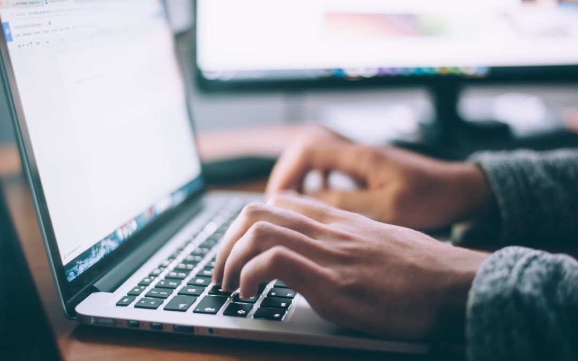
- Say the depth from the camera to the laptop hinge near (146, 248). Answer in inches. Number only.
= 21.6
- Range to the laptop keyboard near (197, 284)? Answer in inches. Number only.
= 19.2
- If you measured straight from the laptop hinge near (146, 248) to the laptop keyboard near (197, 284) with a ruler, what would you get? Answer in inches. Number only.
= 3.1
